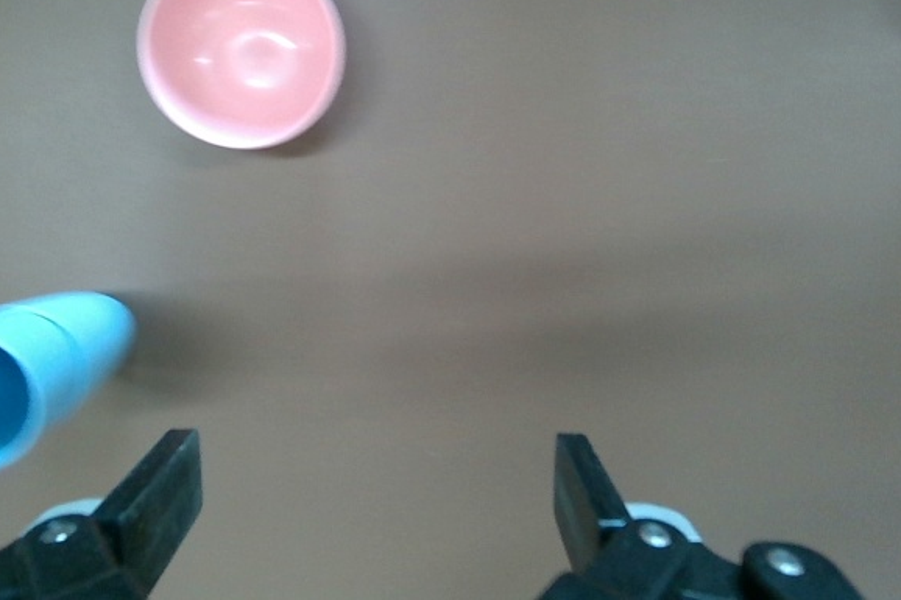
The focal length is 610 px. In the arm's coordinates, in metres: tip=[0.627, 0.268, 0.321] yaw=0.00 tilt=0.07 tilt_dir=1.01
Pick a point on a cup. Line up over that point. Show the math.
Cup: at (39, 377)
Spot straight below the gripper: (390, 282)
Gap right in the image ≈ -0.191 m
Gap up in the image ≈ -0.029 m
Image right, in the arm's axes = (cos(yaw), sin(yaw)) = (cos(0.00), sin(0.00)) = (1.000, 0.000)
Image up, in the arm's axes = (-sin(yaw), cos(yaw)) = (0.000, 1.000)
Move = gap right · image right + gap up · image up = -0.191 · (1.000, 0.000) + (-0.029) · (0.000, 1.000) = (-0.191, -0.029) m
Target = tip + move = (0.627, 0.268) + (-0.191, -0.029) = (0.436, 0.239) m
Distance to move = √((-0.191)² + (-0.029)²) = 0.193 m
Lined up before moving (within 0.02 m)? 0.193 ≥ 0.02, so no
